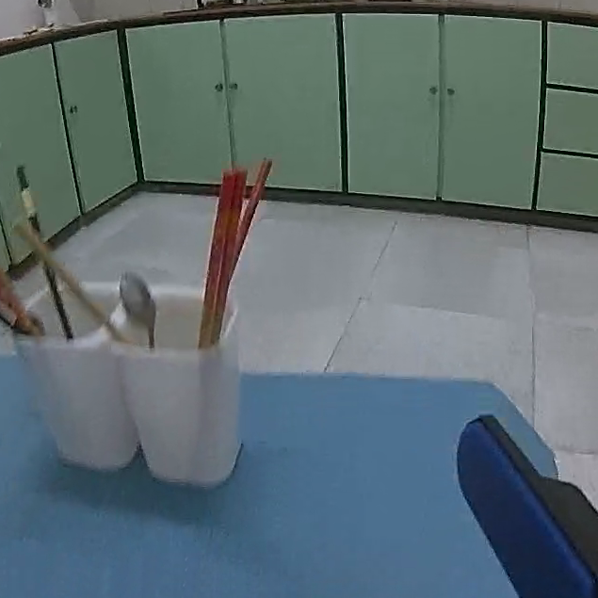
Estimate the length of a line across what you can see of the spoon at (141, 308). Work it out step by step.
True span ≈ 4.5 cm
Edges: (124, 274), (154, 334)
Span in pixels = √((154 - 124)² + (334 - 274)²) = 67 px
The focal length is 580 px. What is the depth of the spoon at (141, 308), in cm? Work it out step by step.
Depth = focal length · true span / span in pixels = 580 · 4.5 / 67 = 39.0 cm
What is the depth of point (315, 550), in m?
0.33
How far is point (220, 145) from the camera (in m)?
2.33
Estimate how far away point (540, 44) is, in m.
1.61
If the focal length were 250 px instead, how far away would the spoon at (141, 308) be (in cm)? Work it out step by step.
Depth = focal length · true span / span in pixels = 250 · 4.5 / 67 = 16.8 cm
